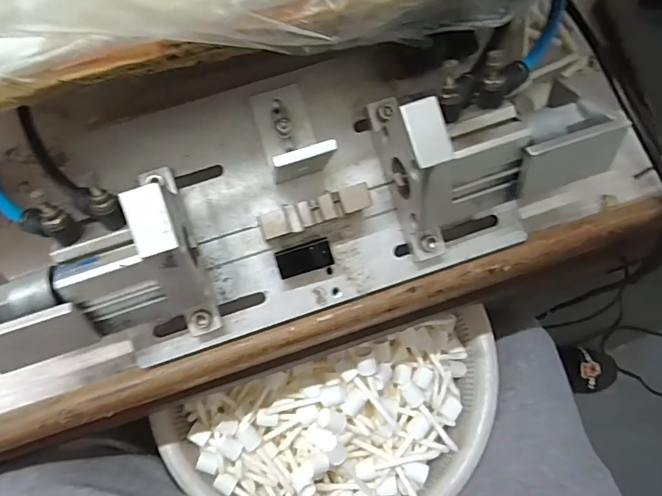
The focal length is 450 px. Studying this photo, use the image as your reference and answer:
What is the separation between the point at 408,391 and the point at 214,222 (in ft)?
0.905

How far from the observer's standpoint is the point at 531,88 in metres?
0.367

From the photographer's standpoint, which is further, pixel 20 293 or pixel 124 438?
pixel 124 438

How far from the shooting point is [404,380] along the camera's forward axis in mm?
479

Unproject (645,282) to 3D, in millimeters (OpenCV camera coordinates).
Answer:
(713, 79, 1089)

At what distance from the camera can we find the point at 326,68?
303 mm

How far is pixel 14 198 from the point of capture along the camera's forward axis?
1.150 feet

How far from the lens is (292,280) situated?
307mm

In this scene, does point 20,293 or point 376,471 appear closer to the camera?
point 20,293

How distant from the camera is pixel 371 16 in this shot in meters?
0.222

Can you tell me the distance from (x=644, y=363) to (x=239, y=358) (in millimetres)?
1137

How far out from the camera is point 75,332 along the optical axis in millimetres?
246

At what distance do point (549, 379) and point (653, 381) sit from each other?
0.800m

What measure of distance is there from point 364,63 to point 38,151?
0.219 m

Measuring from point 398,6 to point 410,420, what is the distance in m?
0.376

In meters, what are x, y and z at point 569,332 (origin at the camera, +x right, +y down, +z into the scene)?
(0.502, 0.180, 1.001)

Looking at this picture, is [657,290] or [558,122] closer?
[558,122]

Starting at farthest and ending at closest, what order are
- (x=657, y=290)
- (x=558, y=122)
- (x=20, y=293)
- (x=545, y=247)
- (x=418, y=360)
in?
(x=657, y=290) > (x=418, y=360) > (x=545, y=247) > (x=558, y=122) > (x=20, y=293)

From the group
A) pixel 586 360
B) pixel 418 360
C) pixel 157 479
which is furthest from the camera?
pixel 586 360

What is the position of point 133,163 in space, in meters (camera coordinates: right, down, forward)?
(-0.131, -0.056, 0.291)

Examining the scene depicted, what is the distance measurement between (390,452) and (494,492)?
9.8cm

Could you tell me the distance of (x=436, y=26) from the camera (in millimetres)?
253

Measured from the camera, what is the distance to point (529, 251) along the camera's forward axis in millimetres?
334
